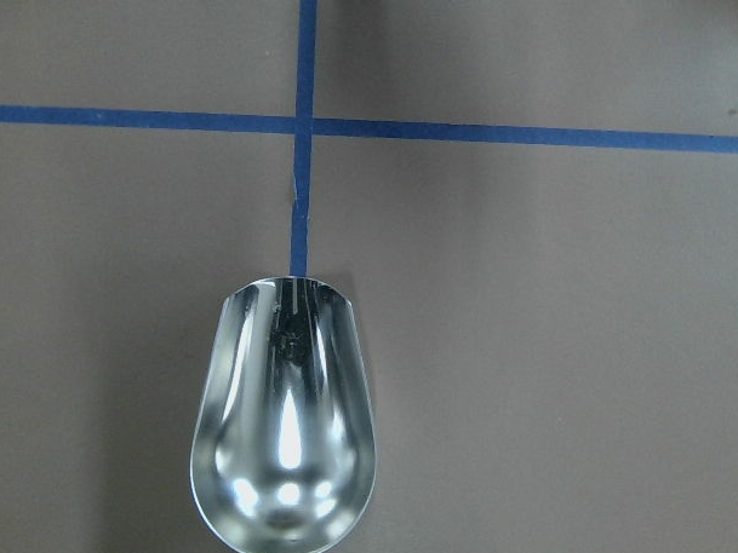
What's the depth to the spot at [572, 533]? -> approximately 13.4 inches
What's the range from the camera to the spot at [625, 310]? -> approximately 13.3 inches
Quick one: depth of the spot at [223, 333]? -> approximately 12.3 inches
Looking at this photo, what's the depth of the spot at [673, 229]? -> approximately 13.3 inches
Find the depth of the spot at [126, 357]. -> approximately 12.8 inches
